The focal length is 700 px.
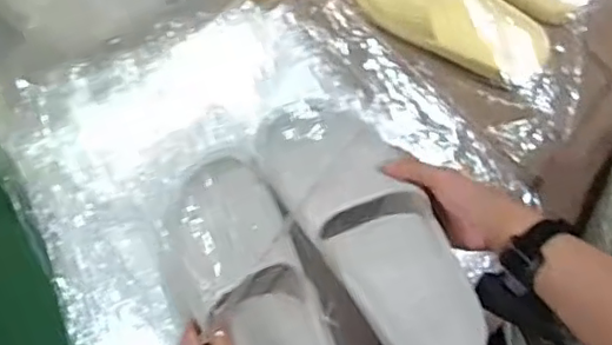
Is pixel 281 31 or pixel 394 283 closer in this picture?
pixel 394 283

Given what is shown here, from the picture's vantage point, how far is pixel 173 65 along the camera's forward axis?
77.2 cm

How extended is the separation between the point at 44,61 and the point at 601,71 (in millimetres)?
599

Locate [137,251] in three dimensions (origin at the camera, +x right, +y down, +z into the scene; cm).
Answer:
(-16.5, 7.8, 70.3)

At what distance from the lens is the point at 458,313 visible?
1.921 ft

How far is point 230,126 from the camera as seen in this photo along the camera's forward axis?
752 mm

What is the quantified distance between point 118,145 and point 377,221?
0.29m

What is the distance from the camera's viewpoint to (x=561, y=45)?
0.77m

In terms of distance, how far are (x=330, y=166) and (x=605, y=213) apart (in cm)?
31.3

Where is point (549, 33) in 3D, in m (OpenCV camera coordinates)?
(0.269, -0.153, 0.770)

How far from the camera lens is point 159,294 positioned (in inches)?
27.35

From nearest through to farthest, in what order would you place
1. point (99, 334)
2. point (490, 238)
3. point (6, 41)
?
point (490, 238), point (99, 334), point (6, 41)

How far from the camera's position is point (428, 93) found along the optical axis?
769 millimetres

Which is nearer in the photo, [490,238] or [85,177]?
[490,238]

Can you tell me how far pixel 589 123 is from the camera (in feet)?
2.39

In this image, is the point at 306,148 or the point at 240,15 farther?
the point at 240,15

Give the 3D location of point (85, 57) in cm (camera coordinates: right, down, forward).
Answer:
(-22.8, -11.9, 75.1)

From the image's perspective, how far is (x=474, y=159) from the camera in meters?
0.75

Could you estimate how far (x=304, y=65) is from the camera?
30.44 inches

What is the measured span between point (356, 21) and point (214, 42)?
0.16m

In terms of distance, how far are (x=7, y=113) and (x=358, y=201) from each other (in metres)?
0.40

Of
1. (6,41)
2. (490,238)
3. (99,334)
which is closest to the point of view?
(490,238)

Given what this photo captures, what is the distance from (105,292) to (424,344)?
0.32 m
